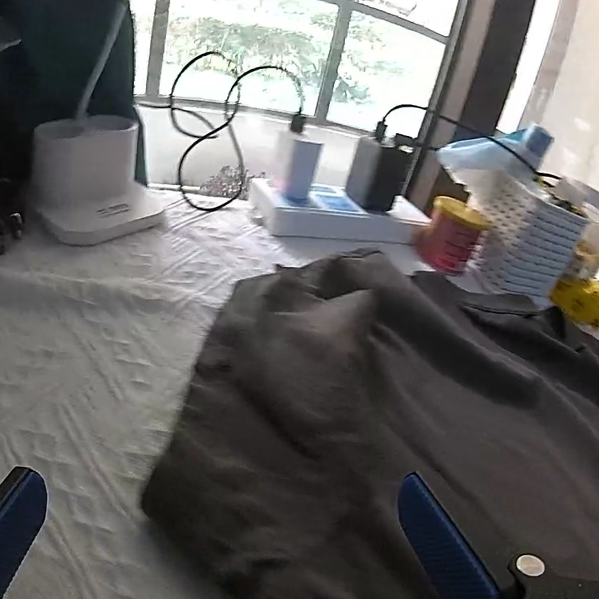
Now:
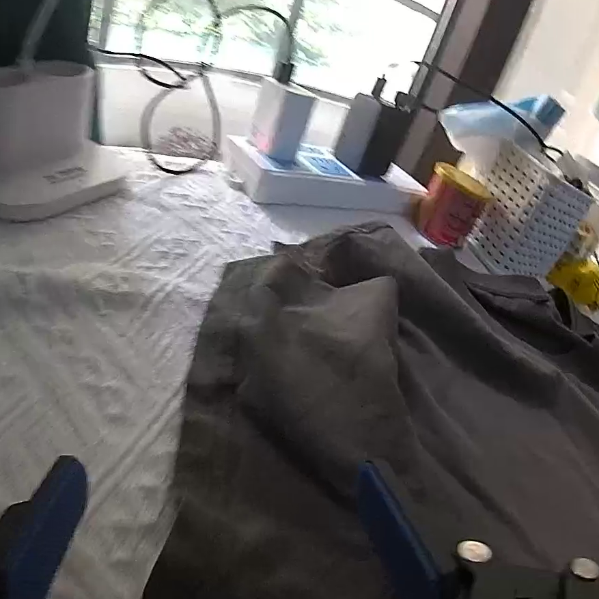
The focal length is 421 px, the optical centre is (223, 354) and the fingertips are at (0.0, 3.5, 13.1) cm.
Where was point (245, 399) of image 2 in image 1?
[236, 376]
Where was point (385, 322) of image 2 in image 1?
[360, 324]
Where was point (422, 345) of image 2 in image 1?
[397, 346]
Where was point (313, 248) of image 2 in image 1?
[310, 270]
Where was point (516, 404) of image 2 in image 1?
[491, 403]
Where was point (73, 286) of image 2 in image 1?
[116, 293]
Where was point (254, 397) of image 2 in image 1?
[243, 374]
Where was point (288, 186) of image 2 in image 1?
[299, 221]
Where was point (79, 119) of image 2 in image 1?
[126, 165]
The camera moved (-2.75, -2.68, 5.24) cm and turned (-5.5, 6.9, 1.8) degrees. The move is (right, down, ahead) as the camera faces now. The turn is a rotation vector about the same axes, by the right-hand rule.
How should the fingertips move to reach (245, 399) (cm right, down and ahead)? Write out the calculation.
Match in image 1: (236, 376)
Lens distortion: small
Without the rotation = (236, 376) rotated by (5.5, -6.9, -1.8) degrees = (185, 336)
Parallax in y = 336 − 399 = -63 px
Pixels from centre = 336 − 354 = -18 px
Depth = (focal length × move down − pixels from centre × move ahead) ÷ parallax = (421 × (-2.68) − (-18) × 5.24) ÷ (-63) = (-1128.28 − (-94.32)) ÷ (-63) = -1033.96 ÷ (-63) = 16.4 cm
Right of the camera = (x − centre x) × depth ÷ focal length = (245 − 223) × 16.4 ÷ 421 = 0.9 cm
Down from the camera = (y − centre y) × depth ÷ focal length = (399 − 354) × 16.4 ÷ 421 = 1.8 cm
Offset = (right, down, depth) − fingertips = (0.9, 1.8, 16.4) − (0.0, 3.5, 13.1) = (0.9, -1.7, 3.3) cm
Between the fingers? no
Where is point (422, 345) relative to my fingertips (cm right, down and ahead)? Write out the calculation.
Match in image 1: (397, 346)
Lens distortion: large, but it has little effect on this depth
Without the rotation = (397, 346) rotated by (5.5, -6.9, -1.8) degrees = (340, 302)
Parallax in x = 340 − 422 = -82 px
Pixels from centre = 340 − 223 = 117 px
Depth = (focal length × move right − pixels from centre × move ahead) ÷ parallax = (421 × (-2.75) − 117 × 5.24) ÷ (-82) = (-1157.75 − 613.08) ÷ (-82) = -1770.83 ÷ (-82) = 21.6 cm
Right of the camera ≈ 11.1 cm
Down from the camera ≈ -0.5 cm
Offset = (right, down, depth) − fingertips = (11.1, -0.5, 21.6) − (0.0, 3.5, 13.1) = (11.1, -4.0, 8.5) cm
Between the fingers? no
